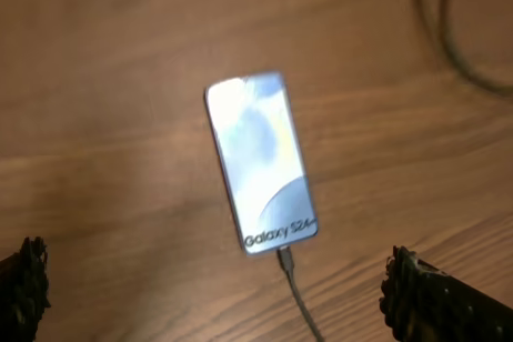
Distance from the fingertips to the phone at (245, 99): 24 cm.
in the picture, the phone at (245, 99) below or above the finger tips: Above.
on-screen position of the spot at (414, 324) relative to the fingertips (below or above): Below.
